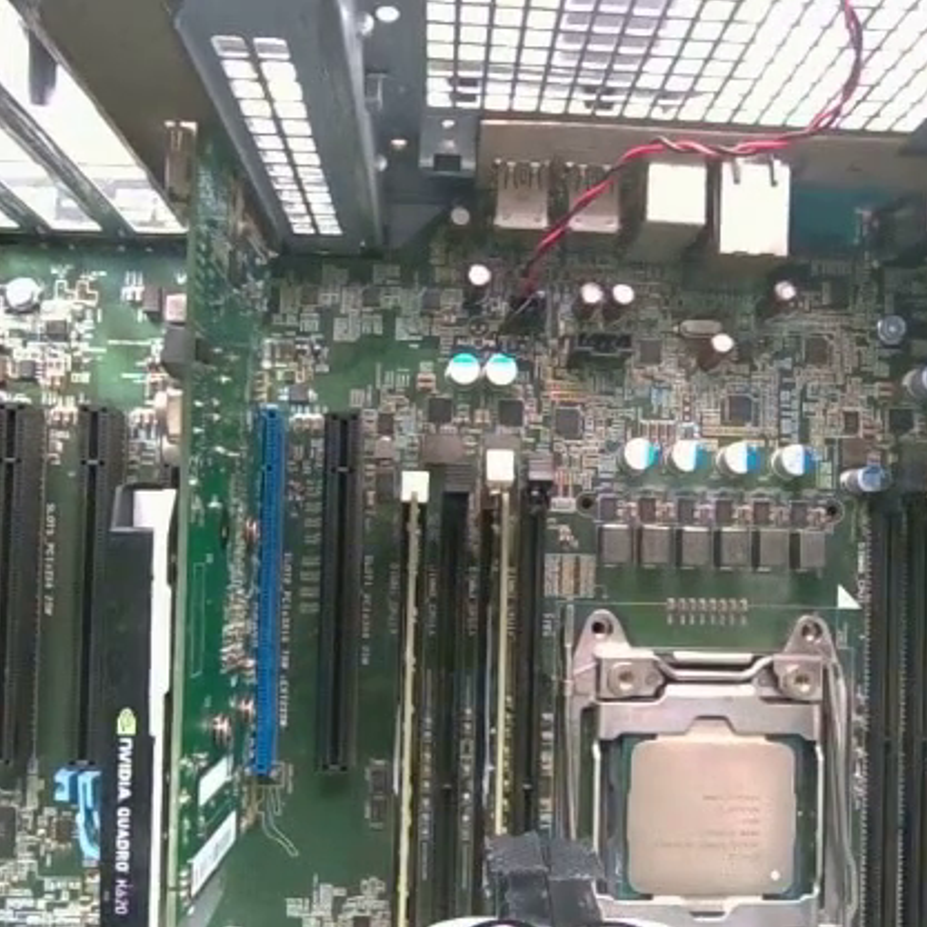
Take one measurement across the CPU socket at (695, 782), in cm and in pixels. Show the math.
Real size: about 7.3 cm
Edges: (568, 786), (846, 779)
Size in pixels = sqrt((846 - 568)^2 + (786 - 779)^2) = 278 px
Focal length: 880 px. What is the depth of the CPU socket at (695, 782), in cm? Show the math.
Depth = focal length * real size / size in pixels = 880 * 7.3 / 278 = 23.1 cm
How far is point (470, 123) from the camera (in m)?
0.199
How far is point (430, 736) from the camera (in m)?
0.226
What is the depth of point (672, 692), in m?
0.226
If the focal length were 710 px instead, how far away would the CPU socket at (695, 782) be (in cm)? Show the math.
Depth = focal length * real size / size in pixels = 710 * 7.3 / 278 = 18.6 cm
